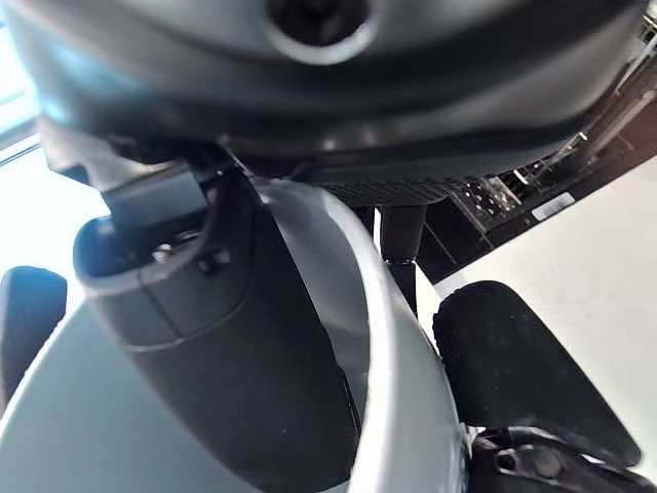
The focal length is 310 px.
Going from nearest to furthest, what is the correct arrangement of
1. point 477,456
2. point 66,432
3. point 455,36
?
point 455,36, point 477,456, point 66,432

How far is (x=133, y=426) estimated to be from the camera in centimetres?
9.7

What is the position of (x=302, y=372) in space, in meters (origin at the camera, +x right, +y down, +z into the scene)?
(-0.005, 0.025, 0.069)

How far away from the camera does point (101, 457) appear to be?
91 millimetres

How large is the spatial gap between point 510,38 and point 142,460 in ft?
0.441

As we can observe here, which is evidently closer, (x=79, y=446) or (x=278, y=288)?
(x=278, y=288)

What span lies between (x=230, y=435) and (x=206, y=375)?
1.8 centimetres

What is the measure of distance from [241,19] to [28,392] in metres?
0.110

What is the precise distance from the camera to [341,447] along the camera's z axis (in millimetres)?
78

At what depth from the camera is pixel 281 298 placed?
0.216 ft

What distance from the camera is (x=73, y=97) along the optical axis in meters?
0.045

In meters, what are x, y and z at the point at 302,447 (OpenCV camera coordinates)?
(-0.006, 0.044, 0.073)

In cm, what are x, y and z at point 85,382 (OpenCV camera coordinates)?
(-7.2, 3.7, 9.3)

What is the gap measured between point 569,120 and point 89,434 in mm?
141

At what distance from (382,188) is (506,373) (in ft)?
0.157

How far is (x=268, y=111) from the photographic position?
0.048 m

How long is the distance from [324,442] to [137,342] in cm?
4.8

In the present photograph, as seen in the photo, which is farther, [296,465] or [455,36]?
[296,465]

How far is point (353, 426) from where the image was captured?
82 millimetres

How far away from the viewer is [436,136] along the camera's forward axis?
54 millimetres

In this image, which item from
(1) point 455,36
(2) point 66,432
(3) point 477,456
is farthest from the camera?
(2) point 66,432

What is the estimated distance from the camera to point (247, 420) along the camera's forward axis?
0.222ft

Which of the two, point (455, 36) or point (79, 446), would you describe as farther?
point (79, 446)
